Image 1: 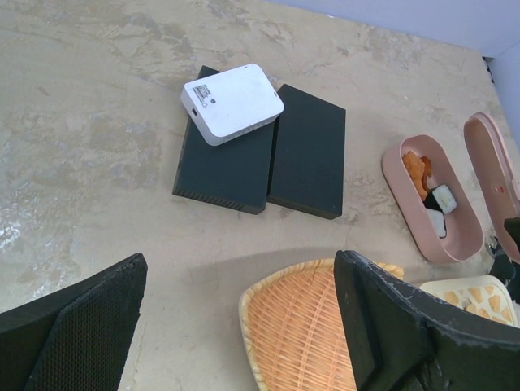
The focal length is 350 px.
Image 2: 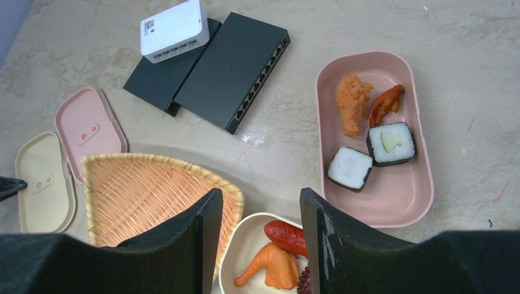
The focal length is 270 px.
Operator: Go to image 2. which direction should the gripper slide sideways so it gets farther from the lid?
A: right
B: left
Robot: A
